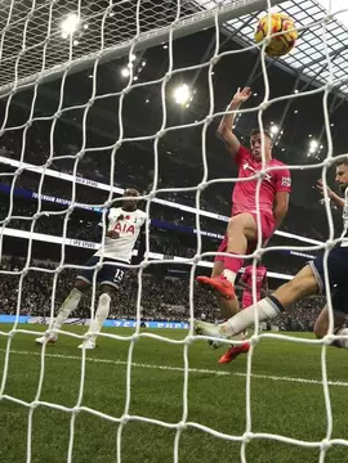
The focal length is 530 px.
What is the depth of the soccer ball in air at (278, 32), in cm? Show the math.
Opposite edges: (276, 12), (275, 57)
Physical size ≈ 27.6 cm
Apparent size = √((276 - 275)² + (57 - 12)²) = 45 px
Distance = focal length × physical size / apparent size = 530 × 27.6 / 45 = 325.1 cm
